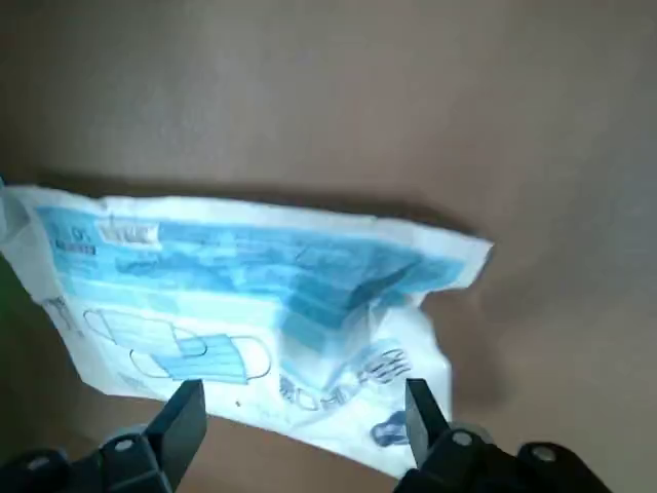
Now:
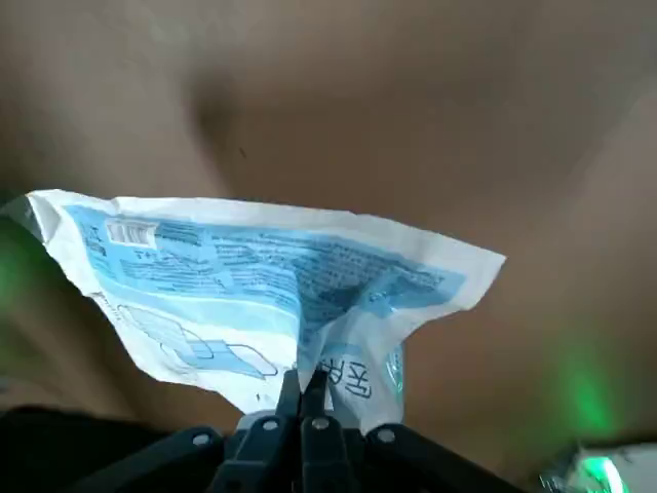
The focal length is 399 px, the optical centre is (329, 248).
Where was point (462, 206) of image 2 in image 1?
[639, 392]
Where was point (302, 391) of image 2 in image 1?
on the gripper
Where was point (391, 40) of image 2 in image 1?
[630, 100]
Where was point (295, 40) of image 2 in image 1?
[448, 73]
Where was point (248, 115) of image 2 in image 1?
[323, 186]
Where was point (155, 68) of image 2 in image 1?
[184, 82]
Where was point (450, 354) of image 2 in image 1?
out of view
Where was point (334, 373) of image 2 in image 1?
moved
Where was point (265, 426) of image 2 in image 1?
on the gripper
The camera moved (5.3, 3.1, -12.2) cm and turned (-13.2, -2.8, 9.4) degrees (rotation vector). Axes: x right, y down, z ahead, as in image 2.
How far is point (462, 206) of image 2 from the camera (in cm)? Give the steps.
Same point in image 1: (639, 392)
Lens distortion: small
With the camera's turn undone = (639, 392) rotated by (13.2, 2.8, -9.4) degrees = (670, 246)
Parallax in x = 670 - 462 = 208 px
Pixels from centre = 670 - 329 = 341 px
Depth = (focal length * move right - pixels from centre * move ahead) / parallax = (399 * 5.3 - 341 * (-12.2)) / 208 = (2114.7 - (-4160.2)) / 208 = 6274.9 / 208 = 30.2 cm
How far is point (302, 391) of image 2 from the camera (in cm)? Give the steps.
Same point in image 1: it moves with the camera, so can't triangulate
Estimated depth ~ 12.9 cm
